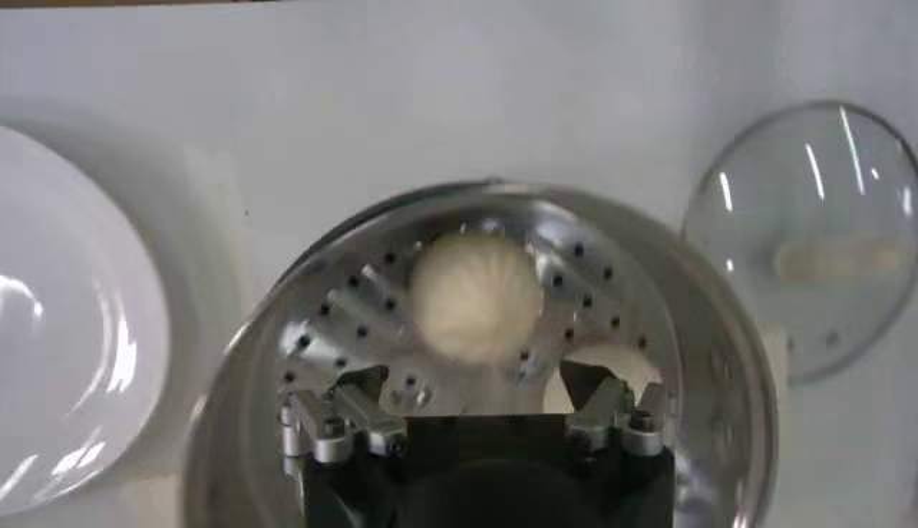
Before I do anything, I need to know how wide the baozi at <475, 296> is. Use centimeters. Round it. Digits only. 7
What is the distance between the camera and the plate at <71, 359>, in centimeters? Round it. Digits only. 37
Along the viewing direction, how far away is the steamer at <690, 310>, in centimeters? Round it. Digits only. 27
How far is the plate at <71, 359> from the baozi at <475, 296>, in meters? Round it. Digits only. 0.35
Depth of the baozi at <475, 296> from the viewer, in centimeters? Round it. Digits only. 24
